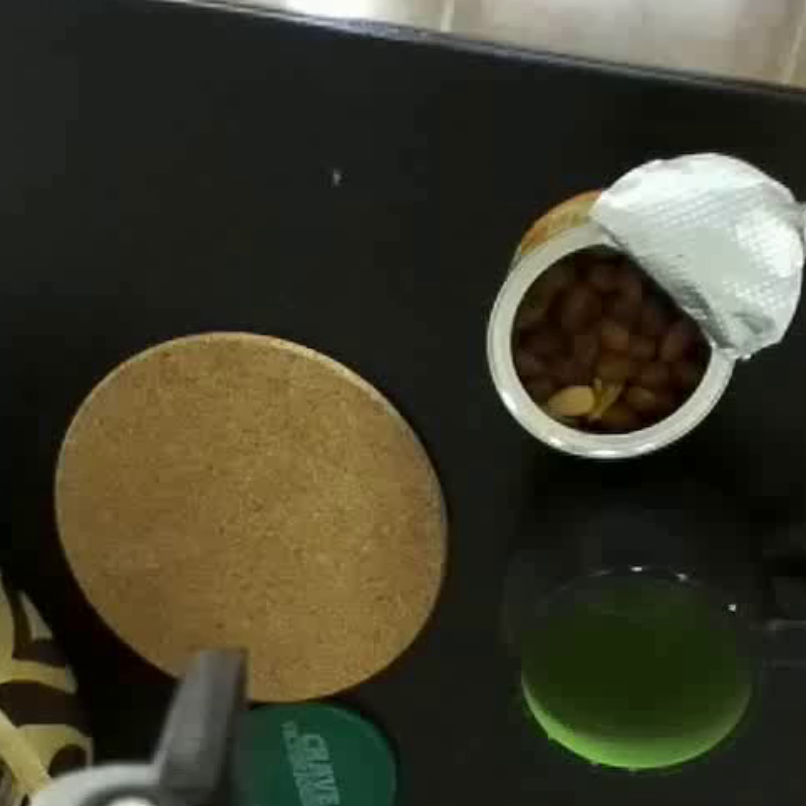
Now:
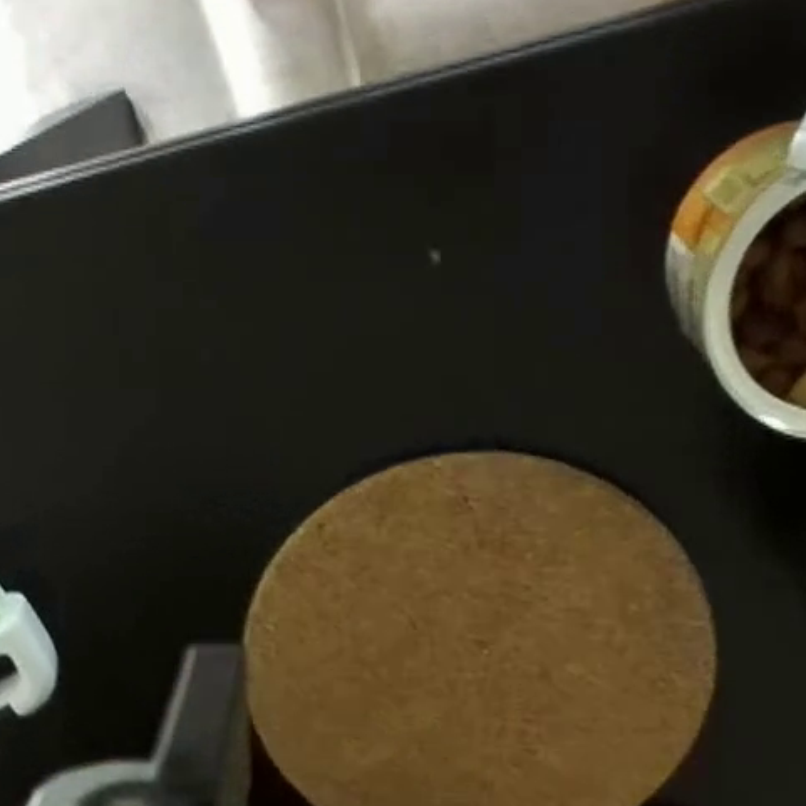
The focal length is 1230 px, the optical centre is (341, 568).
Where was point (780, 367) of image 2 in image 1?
[548, 378]
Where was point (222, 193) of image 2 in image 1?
[186, 47]
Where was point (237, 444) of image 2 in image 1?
[124, 258]
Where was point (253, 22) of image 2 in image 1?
out of view
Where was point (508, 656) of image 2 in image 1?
[275, 526]
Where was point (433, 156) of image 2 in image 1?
[361, 93]
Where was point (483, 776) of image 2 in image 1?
[220, 617]
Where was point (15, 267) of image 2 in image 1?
[1, 33]
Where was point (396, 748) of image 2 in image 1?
[160, 564]
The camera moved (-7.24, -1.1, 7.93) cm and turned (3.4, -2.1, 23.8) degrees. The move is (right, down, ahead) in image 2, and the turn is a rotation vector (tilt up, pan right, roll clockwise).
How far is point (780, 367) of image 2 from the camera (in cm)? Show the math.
In image 1: (548, 378)
Lens distortion: small
With the camera's turn undone = (548, 378) rotated by (-3.4, 2.1, -23.8) degrees = (512, 373)
Disparity in x = 512 - 780 = -268 px
Pixels from centre = 512 - 341 = 171 px
Depth = (focal length * move right - pixels from centre * move ahead) / disparity = (1230 * (-7.24) - 171 * 7.93) / (-268) = (-8905.2 - 1356.03) / (-268) = -10261.23 / (-268) = 38.3 cm
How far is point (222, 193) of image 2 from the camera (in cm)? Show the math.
In image 1: (186, 47)
Lens distortion: small
With the camera's turn undone = (186, 47) rotated by (-3.4, 2.1, -23.8) degrees = (56, 226)
Disparity in x = 56 - 222 = -166 px
Pixels from centre = 56 - 341 = -285 px
Depth = (focal length * move right - pixels from centre * move ahead) / disparity = (1230 * (-7.24) - (-285) * 7.93) / (-166) = (-8905.2 - (-2260.05)) / (-166) = -6645.15 / (-166) = 40.0 cm
